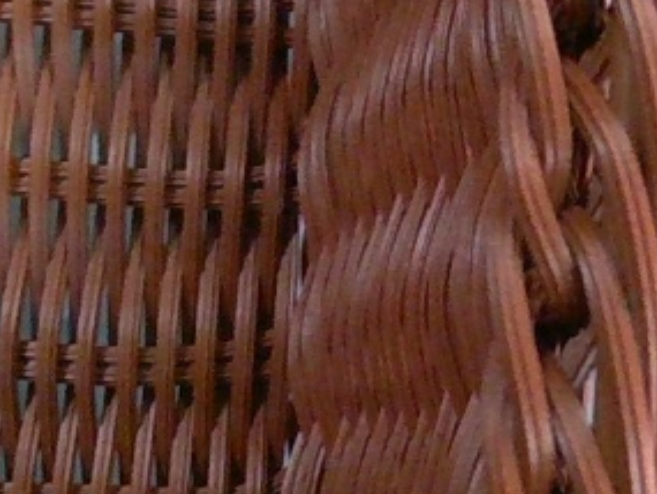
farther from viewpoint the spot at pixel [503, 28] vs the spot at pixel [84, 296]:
The spot at pixel [84, 296]
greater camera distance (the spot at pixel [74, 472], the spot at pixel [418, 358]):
The spot at pixel [74, 472]
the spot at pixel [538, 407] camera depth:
6.8 cm
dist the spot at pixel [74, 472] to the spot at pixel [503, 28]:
9.5 cm
